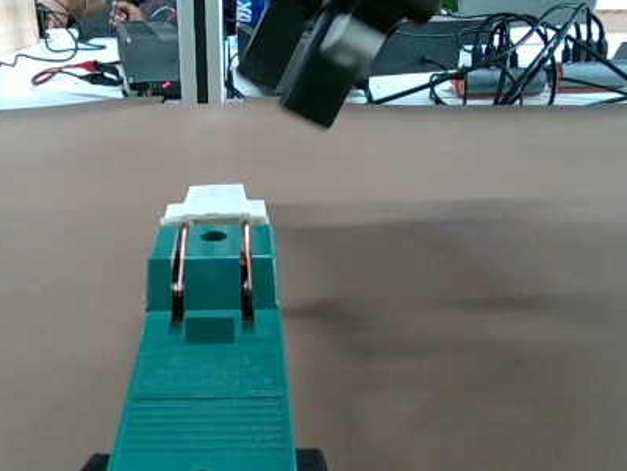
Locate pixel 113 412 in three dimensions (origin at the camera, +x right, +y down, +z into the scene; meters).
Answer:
(-0.064, 0.056, 0.186)

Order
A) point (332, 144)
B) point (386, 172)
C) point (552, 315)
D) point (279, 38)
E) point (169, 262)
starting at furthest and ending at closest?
point (332, 144) > point (386, 172) > point (279, 38) > point (552, 315) > point (169, 262)

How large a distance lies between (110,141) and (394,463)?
1.249 feet

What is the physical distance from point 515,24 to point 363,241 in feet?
1.80

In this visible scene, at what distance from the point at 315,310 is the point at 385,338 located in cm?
3.2

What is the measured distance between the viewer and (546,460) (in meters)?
0.18

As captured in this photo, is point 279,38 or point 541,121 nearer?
point 279,38

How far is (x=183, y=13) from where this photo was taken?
1.723ft

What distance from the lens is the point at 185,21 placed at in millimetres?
528

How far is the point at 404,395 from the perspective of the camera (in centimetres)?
20.3

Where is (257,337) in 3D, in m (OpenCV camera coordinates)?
(-0.017, 0.029, 0.175)

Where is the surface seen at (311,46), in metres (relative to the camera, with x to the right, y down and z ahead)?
(-0.001, -0.068, 0.220)

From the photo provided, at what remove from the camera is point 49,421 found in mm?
180

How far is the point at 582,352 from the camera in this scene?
0.761 feet

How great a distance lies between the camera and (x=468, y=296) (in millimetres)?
267

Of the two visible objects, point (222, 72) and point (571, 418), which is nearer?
point (571, 418)

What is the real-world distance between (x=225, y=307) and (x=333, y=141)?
323 mm

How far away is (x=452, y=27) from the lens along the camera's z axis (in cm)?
85.3

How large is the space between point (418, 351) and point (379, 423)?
45 millimetres

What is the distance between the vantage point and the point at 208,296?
0.18m

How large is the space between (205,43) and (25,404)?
0.42 metres

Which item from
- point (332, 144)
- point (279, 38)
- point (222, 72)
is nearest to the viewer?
point (279, 38)

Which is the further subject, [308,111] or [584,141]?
[584,141]
